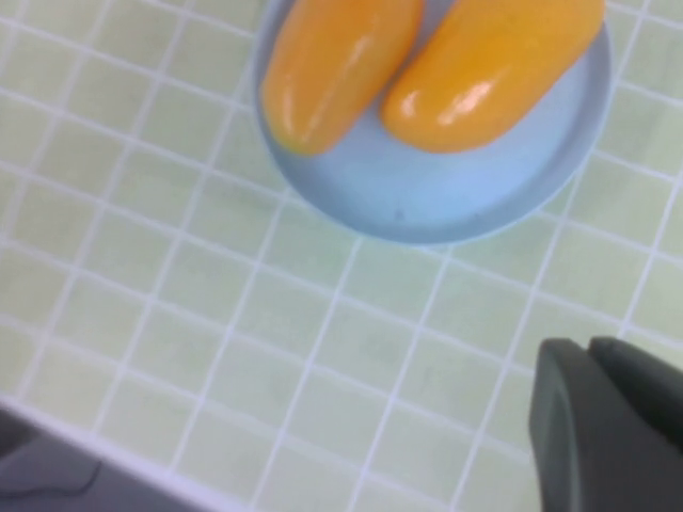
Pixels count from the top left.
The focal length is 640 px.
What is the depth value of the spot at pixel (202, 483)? 34.4 centimetres
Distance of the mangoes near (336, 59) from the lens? 31.3 centimetres
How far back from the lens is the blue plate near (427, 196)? 35.3 centimetres
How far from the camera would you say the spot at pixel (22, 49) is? 36.6 centimetres
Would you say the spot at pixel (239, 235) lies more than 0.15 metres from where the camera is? yes
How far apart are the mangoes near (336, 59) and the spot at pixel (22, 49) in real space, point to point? 18.6 centimetres
